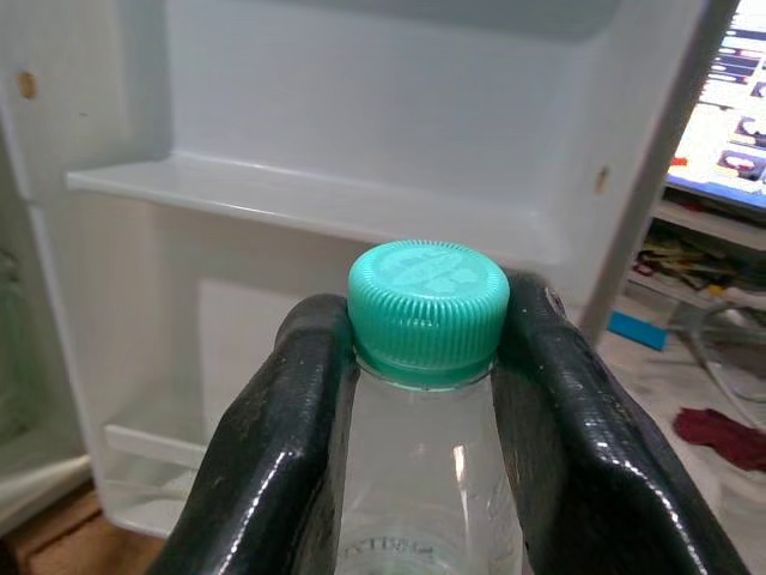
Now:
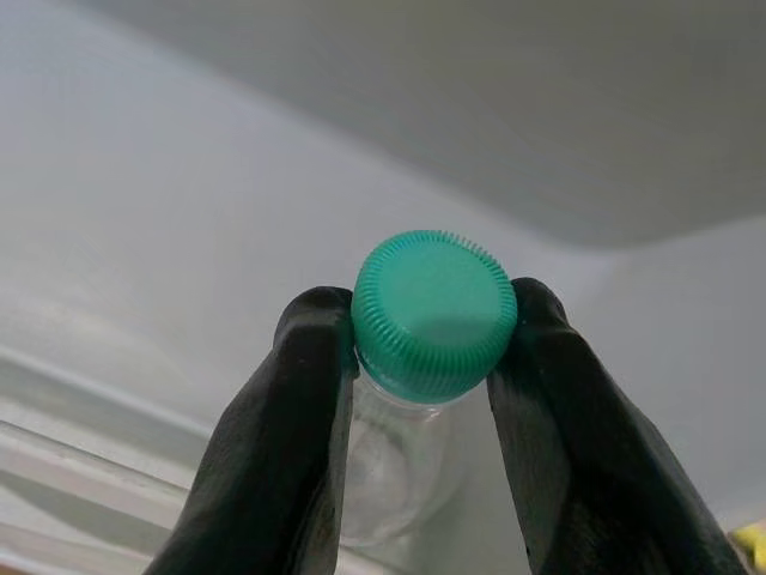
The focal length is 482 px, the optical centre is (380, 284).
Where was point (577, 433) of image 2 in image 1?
on the gripper
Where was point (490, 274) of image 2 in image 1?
moved
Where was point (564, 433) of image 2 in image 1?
on the gripper
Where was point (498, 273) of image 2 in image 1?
moved
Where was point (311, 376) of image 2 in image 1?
on the gripper
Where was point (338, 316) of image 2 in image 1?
on the gripper
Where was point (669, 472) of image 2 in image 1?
on the gripper
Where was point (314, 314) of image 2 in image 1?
on the gripper
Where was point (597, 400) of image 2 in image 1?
on the gripper
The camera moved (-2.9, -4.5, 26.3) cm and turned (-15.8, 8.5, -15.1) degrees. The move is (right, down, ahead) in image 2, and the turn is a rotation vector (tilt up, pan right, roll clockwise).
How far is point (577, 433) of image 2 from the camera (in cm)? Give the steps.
Match in image 1: it moves with the camera, so can't triangulate
Estimated depth ≈ 6.2 cm
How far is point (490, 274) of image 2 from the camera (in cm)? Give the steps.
Match in image 1: it moved, so can't triangulate
Estimated depth ≈ 8.8 cm
